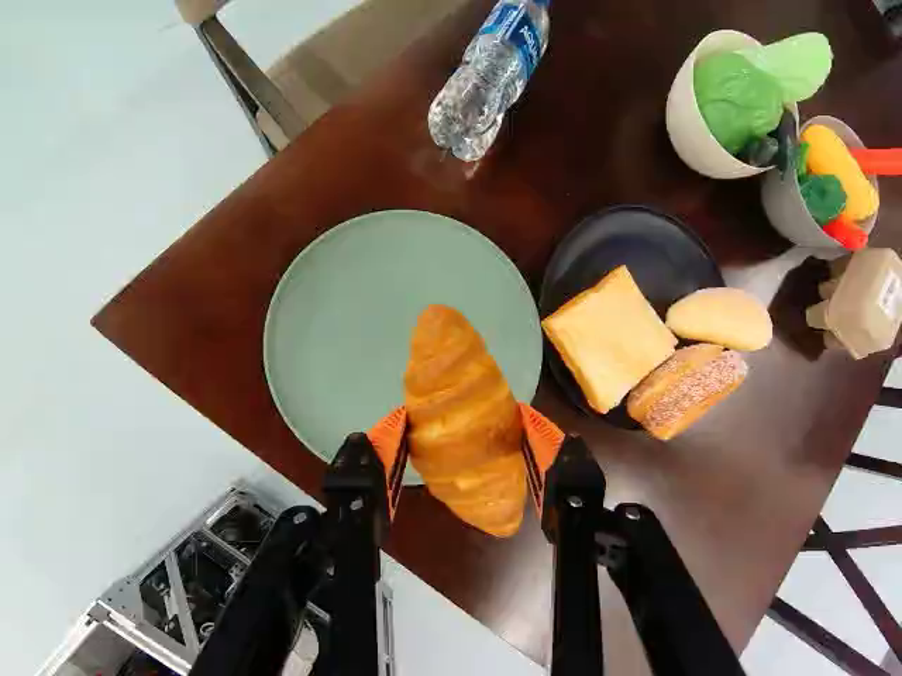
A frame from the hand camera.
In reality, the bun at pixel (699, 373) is 62mm wide.
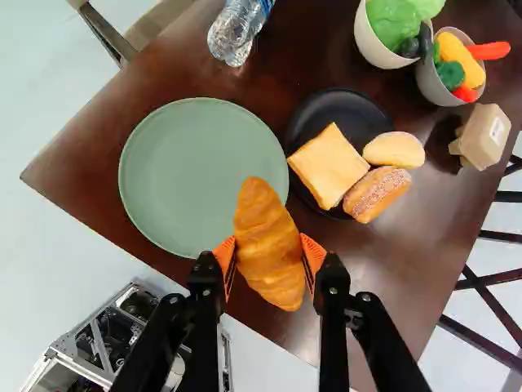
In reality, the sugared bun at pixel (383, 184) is 63mm wide.
